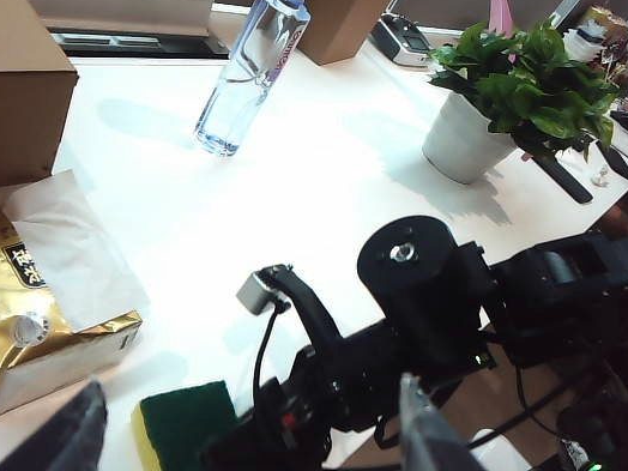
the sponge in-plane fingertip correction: 8 cm left, then 26 cm down.
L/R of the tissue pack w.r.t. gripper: Left.
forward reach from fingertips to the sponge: 19 cm.
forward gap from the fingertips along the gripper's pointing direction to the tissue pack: 18 cm.
